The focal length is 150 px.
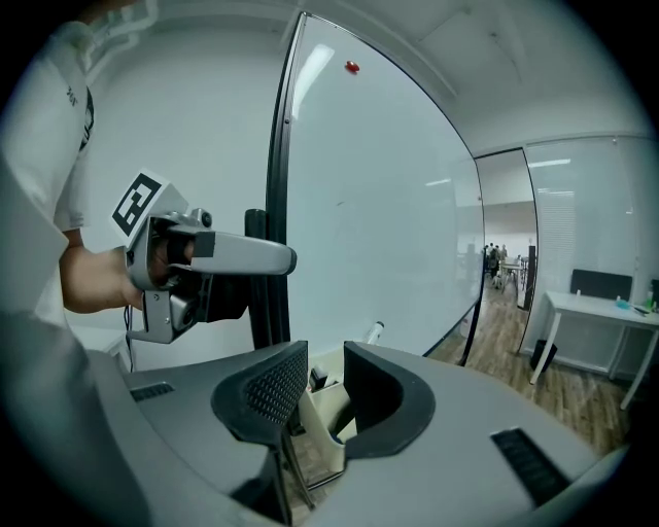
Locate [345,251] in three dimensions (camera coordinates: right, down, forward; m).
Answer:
(0.025, -0.018, 0.222)

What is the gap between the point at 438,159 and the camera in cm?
37.3

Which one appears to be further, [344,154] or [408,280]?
[408,280]

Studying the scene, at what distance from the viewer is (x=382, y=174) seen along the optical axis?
24.9cm

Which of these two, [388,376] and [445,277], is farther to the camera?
[445,277]

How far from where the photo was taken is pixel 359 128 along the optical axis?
21.9cm

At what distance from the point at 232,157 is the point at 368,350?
1.836ft

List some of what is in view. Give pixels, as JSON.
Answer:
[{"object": "tray", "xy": [326, 411]}]

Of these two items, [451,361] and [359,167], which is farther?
[451,361]

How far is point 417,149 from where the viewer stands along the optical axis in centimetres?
31.0

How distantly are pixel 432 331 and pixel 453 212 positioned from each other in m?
0.402

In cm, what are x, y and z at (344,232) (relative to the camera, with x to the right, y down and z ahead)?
(2.3, -4.5, 21.8)

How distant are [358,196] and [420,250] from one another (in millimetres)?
203

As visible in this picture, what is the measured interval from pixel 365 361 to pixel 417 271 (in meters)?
0.305

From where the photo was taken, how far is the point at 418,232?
0.314 meters

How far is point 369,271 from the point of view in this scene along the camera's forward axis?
24.7cm

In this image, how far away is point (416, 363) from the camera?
0.069 meters

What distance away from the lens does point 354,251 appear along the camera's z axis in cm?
22.9
